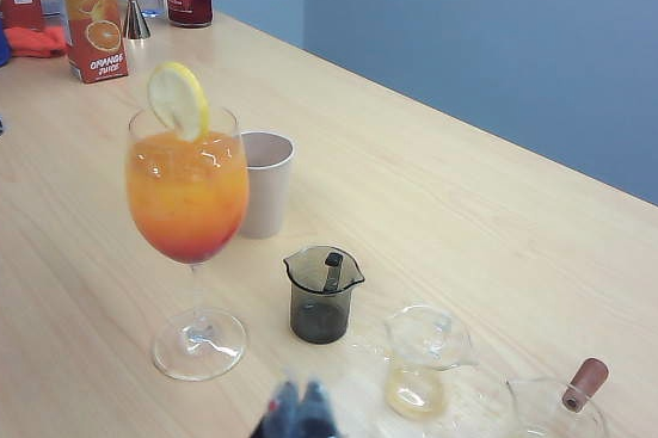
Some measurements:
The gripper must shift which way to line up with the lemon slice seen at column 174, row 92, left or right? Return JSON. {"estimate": "left"}
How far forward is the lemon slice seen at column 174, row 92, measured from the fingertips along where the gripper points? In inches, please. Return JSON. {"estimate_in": 10.6}
